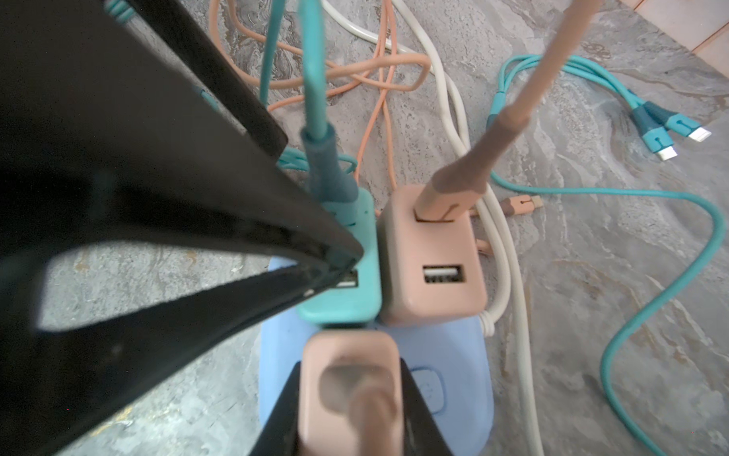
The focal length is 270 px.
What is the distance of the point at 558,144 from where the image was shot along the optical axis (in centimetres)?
20.4

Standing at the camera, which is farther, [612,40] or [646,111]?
[612,40]

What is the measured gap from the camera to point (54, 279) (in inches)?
5.36

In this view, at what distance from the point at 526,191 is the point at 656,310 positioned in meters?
0.089

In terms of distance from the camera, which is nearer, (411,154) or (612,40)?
(411,154)

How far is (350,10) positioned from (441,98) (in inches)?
4.63

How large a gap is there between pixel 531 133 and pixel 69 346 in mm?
250

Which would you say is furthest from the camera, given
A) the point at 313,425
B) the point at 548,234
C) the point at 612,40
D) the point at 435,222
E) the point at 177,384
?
the point at 612,40

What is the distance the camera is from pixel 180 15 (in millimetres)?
64

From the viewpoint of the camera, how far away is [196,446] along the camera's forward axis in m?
0.122

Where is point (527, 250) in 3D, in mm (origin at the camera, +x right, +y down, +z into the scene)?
(99, 12, 174)

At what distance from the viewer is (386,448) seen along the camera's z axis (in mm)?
63

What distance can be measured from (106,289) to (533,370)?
0.237 meters

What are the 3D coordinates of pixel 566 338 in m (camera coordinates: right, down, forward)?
(0.110, 0.057, 0.159)

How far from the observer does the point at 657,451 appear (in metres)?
0.142

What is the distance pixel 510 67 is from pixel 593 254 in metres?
0.146

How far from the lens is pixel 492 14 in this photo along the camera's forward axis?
248mm

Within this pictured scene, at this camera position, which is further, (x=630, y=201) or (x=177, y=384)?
(x=630, y=201)

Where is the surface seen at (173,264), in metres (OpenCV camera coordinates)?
(-0.112, 0.020, 0.146)

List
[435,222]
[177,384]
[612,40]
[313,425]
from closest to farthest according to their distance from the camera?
[313,425] < [435,222] < [177,384] < [612,40]

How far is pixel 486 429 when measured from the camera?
109 millimetres

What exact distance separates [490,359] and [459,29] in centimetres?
24.3

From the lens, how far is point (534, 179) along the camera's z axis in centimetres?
19.2
